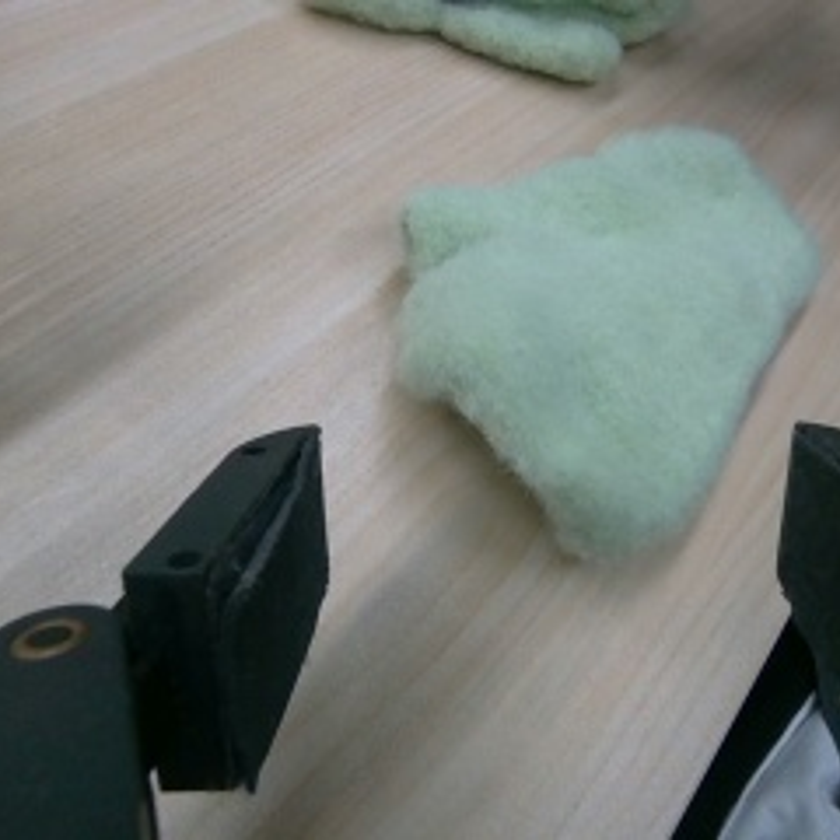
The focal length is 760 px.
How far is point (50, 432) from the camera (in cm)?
13.2
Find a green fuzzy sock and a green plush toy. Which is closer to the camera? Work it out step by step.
Green fuzzy sock: at (614, 274), depth ≈ 15.7 cm
Green plush toy: at (561, 40), depth ≈ 20.8 cm
Compare the depths: 15.7 < 20.8
Closer to the camera: green fuzzy sock
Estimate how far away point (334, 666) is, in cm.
12.6
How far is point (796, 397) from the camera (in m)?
0.183
